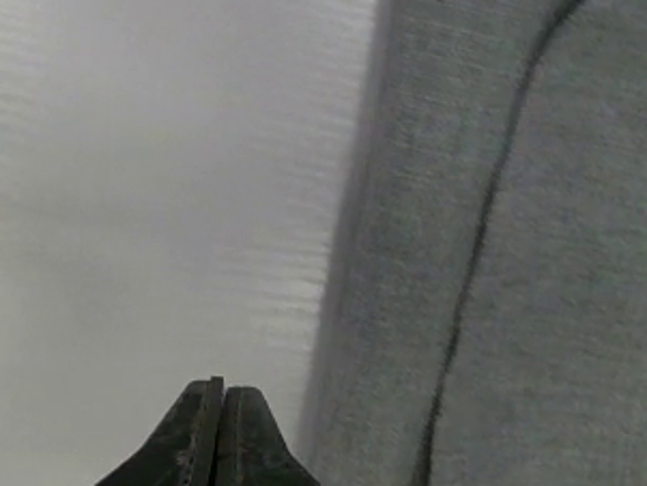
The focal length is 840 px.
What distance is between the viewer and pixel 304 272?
0.664ft

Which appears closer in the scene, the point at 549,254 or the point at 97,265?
the point at 97,265

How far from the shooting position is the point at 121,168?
185mm

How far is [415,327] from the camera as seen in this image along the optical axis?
21.1 centimetres

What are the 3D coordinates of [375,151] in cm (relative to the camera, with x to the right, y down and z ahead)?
(1.1, -2.1, 19.7)

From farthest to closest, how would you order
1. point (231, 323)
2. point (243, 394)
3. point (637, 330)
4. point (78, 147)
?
point (637, 330)
point (231, 323)
point (78, 147)
point (243, 394)

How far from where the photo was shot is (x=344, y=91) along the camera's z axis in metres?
0.191

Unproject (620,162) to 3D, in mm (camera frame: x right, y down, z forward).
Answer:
(71, -19, 211)

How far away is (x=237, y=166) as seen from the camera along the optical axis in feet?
0.627

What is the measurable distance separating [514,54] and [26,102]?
0.356 ft

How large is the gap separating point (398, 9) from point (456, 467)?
11.5 centimetres

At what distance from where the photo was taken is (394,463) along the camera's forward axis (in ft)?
0.710

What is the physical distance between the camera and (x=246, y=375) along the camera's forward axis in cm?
20.8

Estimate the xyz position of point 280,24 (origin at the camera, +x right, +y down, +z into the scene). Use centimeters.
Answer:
(-1.0, -4.6, 18.4)

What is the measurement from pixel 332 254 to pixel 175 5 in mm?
67

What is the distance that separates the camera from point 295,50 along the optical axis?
0.610 feet

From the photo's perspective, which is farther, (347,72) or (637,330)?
(637,330)

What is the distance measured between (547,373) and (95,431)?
0.381 feet

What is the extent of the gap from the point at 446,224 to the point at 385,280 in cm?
2.0

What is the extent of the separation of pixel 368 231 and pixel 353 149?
0.020 m

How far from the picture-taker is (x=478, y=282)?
0.696 feet

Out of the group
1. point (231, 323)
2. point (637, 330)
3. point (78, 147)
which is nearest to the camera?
point (78, 147)

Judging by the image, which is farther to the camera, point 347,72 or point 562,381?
point 562,381
